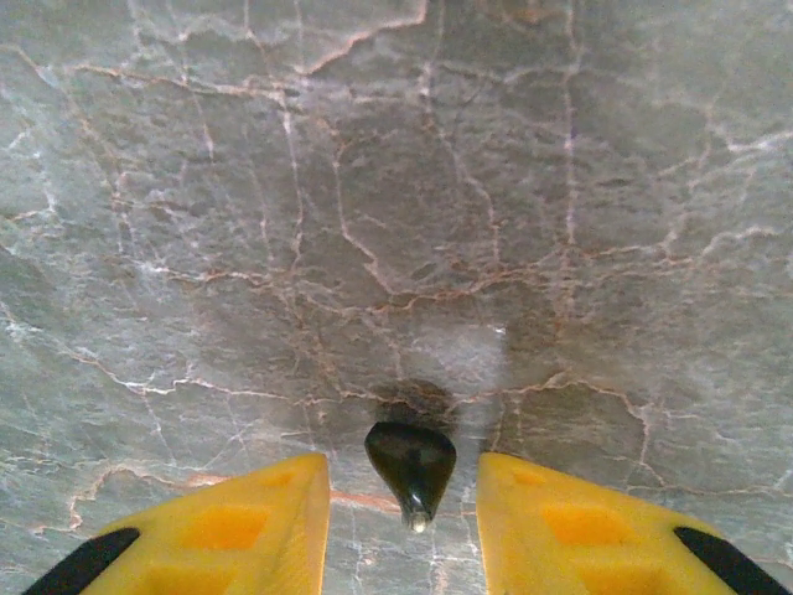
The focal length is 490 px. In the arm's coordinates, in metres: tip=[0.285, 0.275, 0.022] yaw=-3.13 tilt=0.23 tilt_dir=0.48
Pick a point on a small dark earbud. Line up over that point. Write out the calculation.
Small dark earbud: pixel (411, 469)
Spot straight below the gripper: (403, 475)
Offset right in the picture ≈ 0.003 m
Offset up in the picture ≈ 0.009 m
Picture right, in the arm's axes = (cos(yaw), sin(yaw)) = (cos(-3.13), sin(-3.13)) = (-1.000, -0.012)
Picture up, in the arm's axes = (-sin(yaw), cos(yaw)) = (0.012, -1.000)
Move = offset right × picture right + offset up × picture up = 0.003 × (-1.000, -0.012) + 0.009 × (0.012, -1.000) = (-0.003, -0.009) m
Goal = tip + move = (0.285, 0.275) + (-0.003, -0.009) = (0.282, 0.266) m
Length of the move = √((-0.003)² + (-0.009)²) = 0.009 m
Lined up already (within 0.02 m)? 0.009 < 0.02, so yes
